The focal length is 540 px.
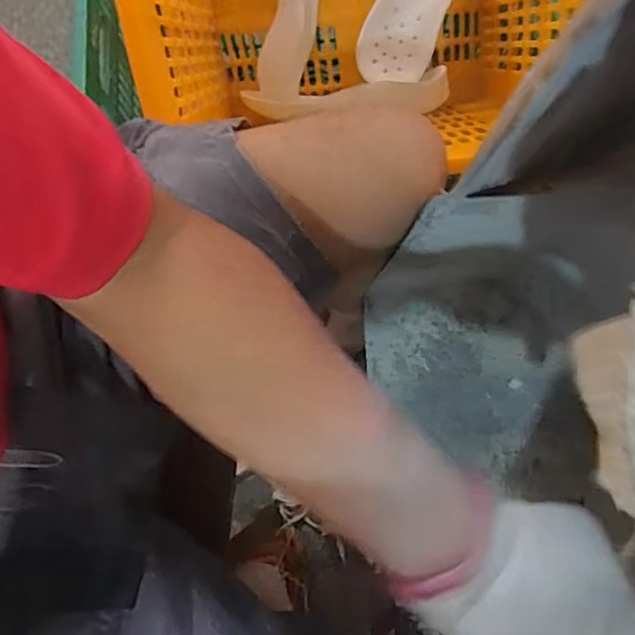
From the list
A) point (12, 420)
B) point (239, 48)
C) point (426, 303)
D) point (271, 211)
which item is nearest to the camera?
point (12, 420)

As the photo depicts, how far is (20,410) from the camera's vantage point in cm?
34.6

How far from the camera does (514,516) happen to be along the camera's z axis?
27.8cm

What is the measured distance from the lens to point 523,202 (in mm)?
396

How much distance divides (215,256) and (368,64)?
0.675 metres

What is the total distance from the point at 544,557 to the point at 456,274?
38.9cm

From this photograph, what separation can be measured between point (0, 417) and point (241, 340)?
155 millimetres

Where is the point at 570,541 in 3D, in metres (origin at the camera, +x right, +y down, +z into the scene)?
(0.125, 0.110, 0.267)

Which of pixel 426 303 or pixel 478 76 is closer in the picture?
pixel 426 303

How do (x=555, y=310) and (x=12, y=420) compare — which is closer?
(x=12, y=420)

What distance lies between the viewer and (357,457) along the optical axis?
0.903 feet

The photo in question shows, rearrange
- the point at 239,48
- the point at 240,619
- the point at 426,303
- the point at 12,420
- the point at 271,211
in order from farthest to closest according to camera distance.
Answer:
1. the point at 239,48
2. the point at 426,303
3. the point at 240,619
4. the point at 271,211
5. the point at 12,420

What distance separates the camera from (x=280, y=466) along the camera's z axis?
286 millimetres

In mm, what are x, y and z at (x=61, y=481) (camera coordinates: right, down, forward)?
(-160, 102, 378)

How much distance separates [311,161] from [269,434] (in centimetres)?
20.3

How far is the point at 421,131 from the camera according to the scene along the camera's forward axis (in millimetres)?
380

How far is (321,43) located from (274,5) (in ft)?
0.298

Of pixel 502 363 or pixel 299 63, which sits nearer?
pixel 502 363

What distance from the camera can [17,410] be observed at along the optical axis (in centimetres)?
34.4

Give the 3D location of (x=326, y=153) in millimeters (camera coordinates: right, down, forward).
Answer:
(7, -119, 384)

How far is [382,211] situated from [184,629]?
1.061ft

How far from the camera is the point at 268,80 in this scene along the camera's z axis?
2.844ft

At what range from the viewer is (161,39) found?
1.809ft
